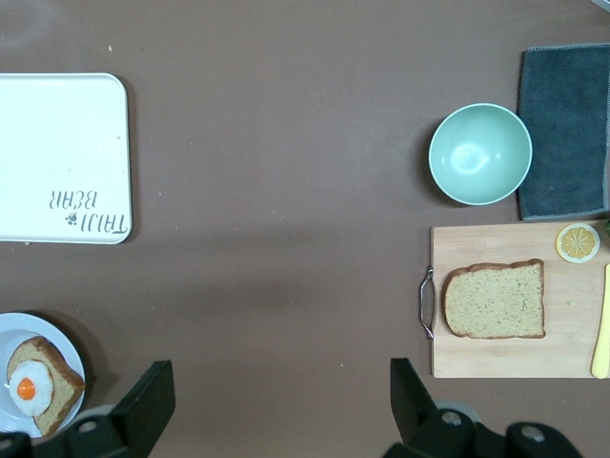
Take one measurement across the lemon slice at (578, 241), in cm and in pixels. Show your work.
Real size ≈ 5.7 cm
Edge pixels: (578, 223), (578, 262)
Size in pixels = 262 - 223 = 39 px
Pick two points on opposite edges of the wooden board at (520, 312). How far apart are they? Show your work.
Real size ≈ 23.5 cm
Edge pixels: (520, 222), (520, 376)
Size in pixels = 376 - 222 = 154 px
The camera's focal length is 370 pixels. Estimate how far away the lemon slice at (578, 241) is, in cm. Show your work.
Distance from the camera = focal length * real size / size in pixels = 370 * 5.7 / 39 = 54.1 cm
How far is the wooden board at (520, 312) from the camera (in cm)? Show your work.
Distance from the camera = focal length * real size / size in pixels = 370 * 23.5 / 154 = 56.5 cm
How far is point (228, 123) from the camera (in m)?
0.561
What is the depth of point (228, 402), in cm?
61.4
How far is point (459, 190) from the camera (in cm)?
52.0
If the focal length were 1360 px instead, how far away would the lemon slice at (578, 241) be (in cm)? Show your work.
Distance from the camera = focal length * real size / size in pixels = 1360 * 5.7 / 39 = 198.8 cm
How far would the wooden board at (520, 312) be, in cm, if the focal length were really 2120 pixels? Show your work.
Distance from the camera = focal length * real size / size in pixels = 2120 * 23.5 / 154 = 323.5 cm
